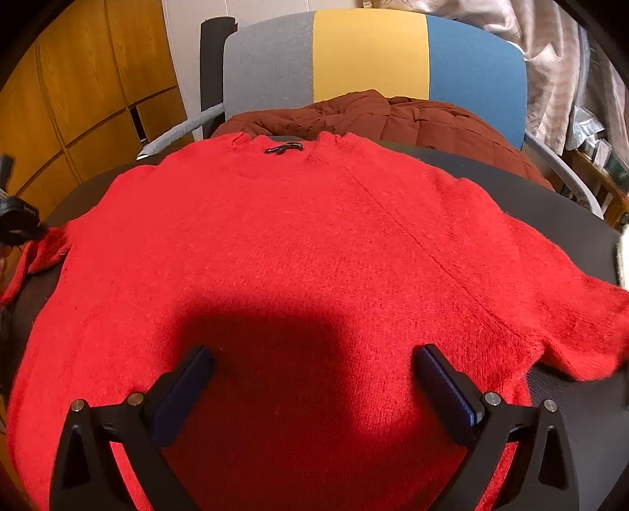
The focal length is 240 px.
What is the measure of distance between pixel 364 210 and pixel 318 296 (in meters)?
0.078

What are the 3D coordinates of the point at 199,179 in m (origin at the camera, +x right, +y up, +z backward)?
(-0.116, 0.098, -0.213)

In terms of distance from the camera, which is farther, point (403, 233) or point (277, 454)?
point (403, 233)

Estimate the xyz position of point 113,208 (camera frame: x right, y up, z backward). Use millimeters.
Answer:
(-228, 76, -198)

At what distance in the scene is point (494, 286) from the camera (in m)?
0.117

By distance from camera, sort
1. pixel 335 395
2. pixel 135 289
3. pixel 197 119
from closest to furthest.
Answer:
pixel 335 395
pixel 135 289
pixel 197 119

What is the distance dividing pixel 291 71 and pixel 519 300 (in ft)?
2.894

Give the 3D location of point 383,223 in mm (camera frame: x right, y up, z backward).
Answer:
(47, 35, -155)

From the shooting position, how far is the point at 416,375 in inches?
3.87

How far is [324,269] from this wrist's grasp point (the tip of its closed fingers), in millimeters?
40

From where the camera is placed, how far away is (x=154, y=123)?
0.877m

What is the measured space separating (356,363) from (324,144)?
22.9 cm

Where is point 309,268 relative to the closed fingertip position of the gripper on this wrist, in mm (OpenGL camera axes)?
(-3, 40, -5)

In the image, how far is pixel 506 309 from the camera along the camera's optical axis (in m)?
0.106

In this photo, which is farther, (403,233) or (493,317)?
(403,233)

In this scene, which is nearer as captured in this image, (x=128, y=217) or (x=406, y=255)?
(x=406, y=255)

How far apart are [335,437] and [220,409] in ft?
0.171

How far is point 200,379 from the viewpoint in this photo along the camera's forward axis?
91mm

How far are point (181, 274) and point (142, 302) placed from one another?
0.033 meters

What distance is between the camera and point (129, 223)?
179mm

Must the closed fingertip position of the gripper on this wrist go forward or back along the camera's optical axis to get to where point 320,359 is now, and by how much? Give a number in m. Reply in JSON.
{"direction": "back", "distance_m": 0.024}

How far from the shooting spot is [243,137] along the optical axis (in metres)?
0.276

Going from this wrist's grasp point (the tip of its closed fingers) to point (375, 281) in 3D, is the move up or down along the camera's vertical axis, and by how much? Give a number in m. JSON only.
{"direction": "up", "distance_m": 0.033}

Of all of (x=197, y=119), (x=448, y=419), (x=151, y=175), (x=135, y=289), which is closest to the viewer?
(x=448, y=419)

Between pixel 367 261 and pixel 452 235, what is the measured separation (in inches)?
2.75

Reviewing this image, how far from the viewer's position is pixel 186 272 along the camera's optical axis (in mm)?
138

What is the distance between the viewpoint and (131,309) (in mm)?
123
